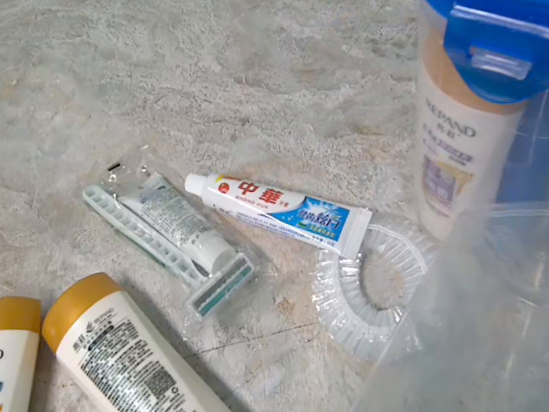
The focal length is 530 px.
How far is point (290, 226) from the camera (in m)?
0.28
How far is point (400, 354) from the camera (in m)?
0.25
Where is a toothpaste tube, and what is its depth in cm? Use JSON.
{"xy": [327, 225], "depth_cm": 27.8}
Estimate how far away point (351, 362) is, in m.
0.25
